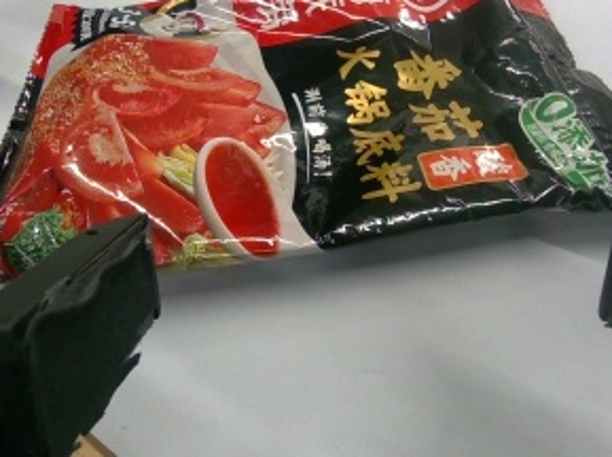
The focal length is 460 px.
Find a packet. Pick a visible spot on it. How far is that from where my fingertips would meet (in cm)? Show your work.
Where the fingertips would meet: pixel (374, 229), depth ≈ 11.2 cm
Packet: pixel (314, 111), depth ≈ 16.8 cm
Ahead = object depth - fingertip depth = 16.8 - 11.2 = 5.6 cm
Right of the fingertips ≈ -1.7 cm
Down from the fingertips ≈ -4.0 cm
Distance = √(ahead² + right² + down²) = √(5.6² + (-1.7)² + (-4.0)²) = 7.1 cm
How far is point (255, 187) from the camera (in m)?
0.150
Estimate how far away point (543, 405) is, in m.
0.132
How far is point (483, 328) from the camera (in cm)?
14.6
